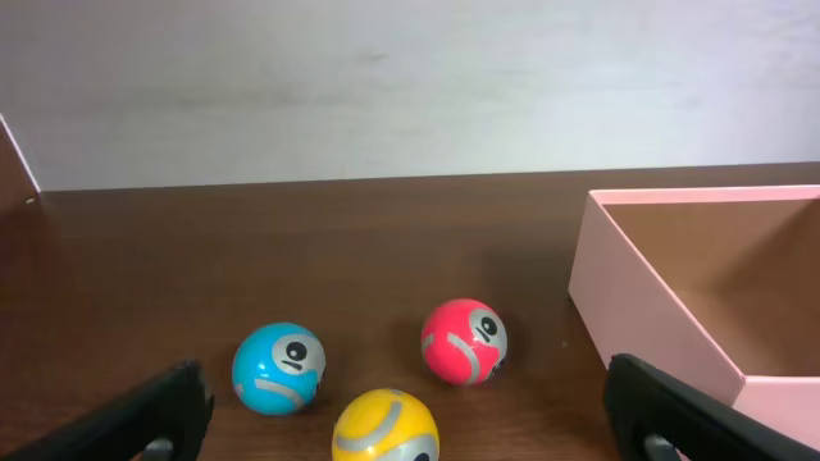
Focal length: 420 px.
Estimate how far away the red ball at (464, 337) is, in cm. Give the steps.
Actual span ≈ 5.6 cm
Edges: (464, 300), (464, 384)
Span in pixels = 384 - 300 = 84 px
Depth = focal length * actual span / span in pixels = 420 * 5.6 / 84 = 28.0 cm
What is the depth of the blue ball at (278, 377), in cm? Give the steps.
Actual span ≈ 5.5 cm
Edges: (278, 323), (278, 414)
Span in pixels = 414 - 323 = 91 px
Depth = focal length * actual span / span in pixels = 420 * 5.5 / 91 = 25.4 cm
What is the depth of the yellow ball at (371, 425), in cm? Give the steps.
Actual span ≈ 5.3 cm
Edges: (336, 425), (434, 425)
Span in pixels = 434 - 336 = 98 px
Depth = focal length * actual span / span in pixels = 420 * 5.3 / 98 = 22.7 cm
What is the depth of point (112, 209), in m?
0.569
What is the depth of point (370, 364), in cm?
32.0
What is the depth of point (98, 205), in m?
0.579
